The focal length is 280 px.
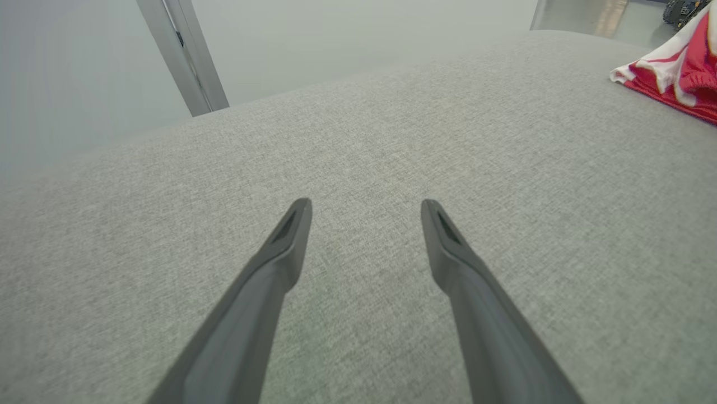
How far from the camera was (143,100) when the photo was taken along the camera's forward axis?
473 millimetres

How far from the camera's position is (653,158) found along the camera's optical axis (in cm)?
17.5

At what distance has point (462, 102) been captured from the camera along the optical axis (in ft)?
0.774

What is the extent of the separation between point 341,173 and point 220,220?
7.2 centimetres

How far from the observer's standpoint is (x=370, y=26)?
603mm

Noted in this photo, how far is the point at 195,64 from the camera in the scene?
0.485m

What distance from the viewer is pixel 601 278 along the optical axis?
0.378ft

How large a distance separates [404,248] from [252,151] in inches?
5.06

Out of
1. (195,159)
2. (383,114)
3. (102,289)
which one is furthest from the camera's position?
(383,114)

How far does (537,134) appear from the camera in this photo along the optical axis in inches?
7.69

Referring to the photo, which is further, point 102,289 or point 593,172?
point 593,172

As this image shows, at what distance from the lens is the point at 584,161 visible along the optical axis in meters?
0.171

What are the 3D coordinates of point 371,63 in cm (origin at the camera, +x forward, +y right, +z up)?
(65.1, 3.3, 31.3)

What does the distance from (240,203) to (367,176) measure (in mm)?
75

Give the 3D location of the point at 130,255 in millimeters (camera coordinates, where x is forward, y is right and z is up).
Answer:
(130, -111, -30)

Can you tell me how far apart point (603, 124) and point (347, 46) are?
0.527 metres

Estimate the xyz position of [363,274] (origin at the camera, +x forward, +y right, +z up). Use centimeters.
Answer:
(11.8, 0.3, -3.5)

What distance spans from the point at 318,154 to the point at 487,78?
0.683 ft

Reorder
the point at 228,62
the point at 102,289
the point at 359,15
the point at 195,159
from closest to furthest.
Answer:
the point at 102,289 → the point at 195,159 → the point at 228,62 → the point at 359,15

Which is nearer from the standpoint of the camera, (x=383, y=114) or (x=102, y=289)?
(x=102, y=289)

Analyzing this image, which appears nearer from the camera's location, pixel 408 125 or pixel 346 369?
pixel 346 369

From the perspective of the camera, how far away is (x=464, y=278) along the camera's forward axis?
7.2 centimetres

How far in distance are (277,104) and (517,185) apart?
0.713 ft
